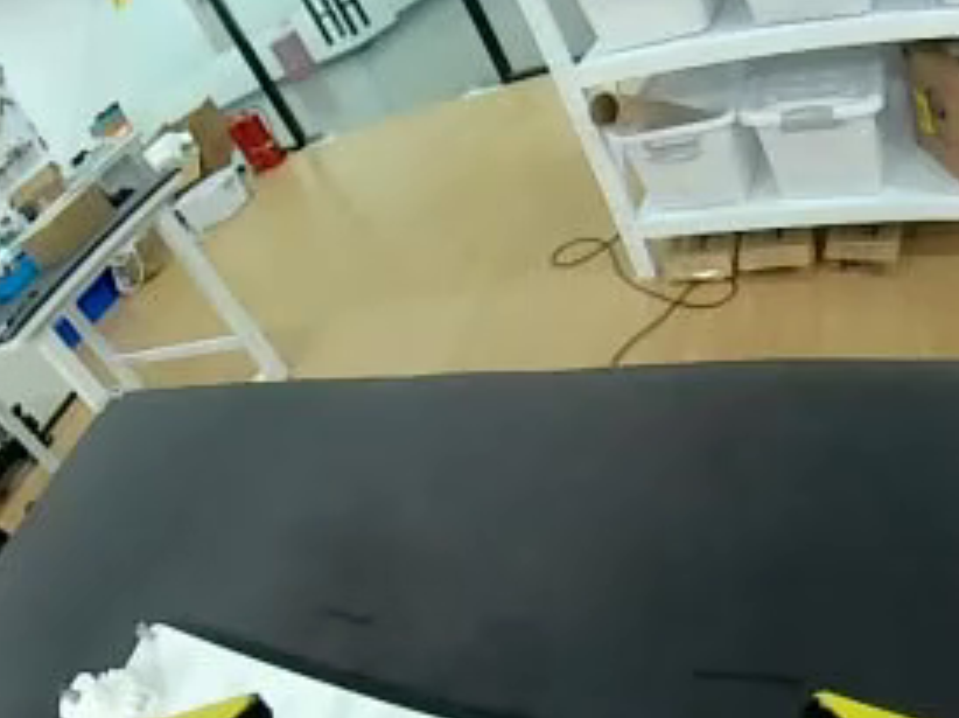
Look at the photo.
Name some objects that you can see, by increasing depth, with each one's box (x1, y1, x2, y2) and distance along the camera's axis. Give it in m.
1. white storage bin: [742, 53, 886, 200], 1.314 m
2. cardboard box: [822, 224, 903, 266], 1.436 m
3. white storage bin: [606, 70, 763, 210], 1.473 m
4. cardboard box: [738, 228, 816, 277], 1.579 m
5. cardboard box: [654, 235, 738, 284], 1.676 m
6. cardboard box: [182, 102, 238, 175], 3.390 m

